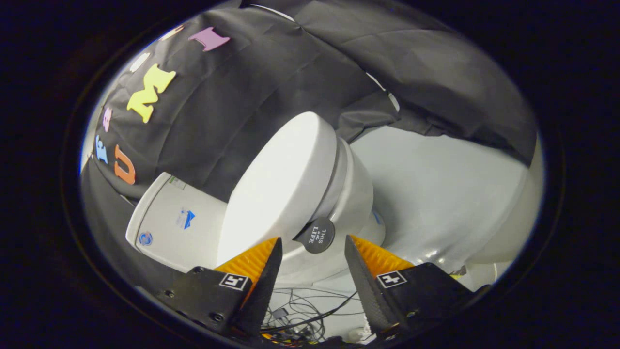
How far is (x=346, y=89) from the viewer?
733 mm

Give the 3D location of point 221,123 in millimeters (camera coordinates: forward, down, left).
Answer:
(721, -344, 527)

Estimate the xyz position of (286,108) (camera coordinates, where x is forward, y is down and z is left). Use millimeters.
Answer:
(813, -453, 162)

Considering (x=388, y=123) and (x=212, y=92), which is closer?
(x=212, y=92)

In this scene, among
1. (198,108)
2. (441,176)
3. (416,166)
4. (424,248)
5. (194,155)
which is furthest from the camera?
(194,155)

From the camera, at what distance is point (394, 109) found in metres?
0.781

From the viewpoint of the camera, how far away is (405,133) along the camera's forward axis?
68.6 cm

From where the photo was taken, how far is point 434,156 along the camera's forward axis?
0.476 meters

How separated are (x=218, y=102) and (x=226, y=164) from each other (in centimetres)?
45.0

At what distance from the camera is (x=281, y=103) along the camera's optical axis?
78.4 cm

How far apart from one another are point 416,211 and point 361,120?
70.5cm

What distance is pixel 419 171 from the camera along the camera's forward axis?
19.62 inches

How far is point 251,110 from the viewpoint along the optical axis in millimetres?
749

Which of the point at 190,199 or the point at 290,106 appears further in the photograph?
the point at 290,106

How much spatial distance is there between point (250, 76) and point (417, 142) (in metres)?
0.927

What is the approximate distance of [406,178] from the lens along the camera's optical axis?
1.740 feet

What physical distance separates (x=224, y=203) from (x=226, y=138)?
0.480 metres
